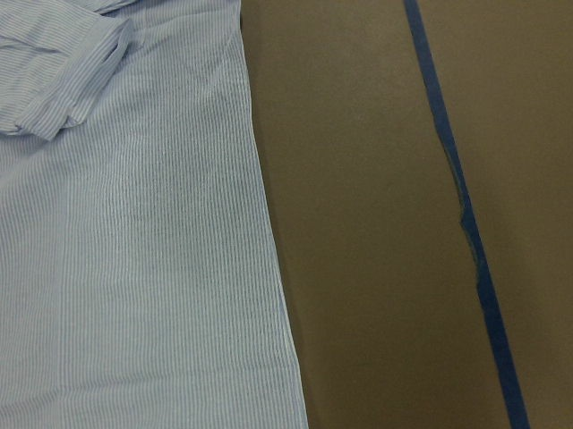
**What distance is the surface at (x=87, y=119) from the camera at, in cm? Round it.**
32 centimeters

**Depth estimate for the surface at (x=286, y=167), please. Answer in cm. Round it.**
29 centimeters

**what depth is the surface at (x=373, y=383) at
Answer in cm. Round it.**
25 centimeters

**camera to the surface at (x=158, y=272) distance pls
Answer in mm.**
286 millimeters

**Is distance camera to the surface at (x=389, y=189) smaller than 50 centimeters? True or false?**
True

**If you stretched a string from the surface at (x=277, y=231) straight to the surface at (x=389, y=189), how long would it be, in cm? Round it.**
8 centimeters

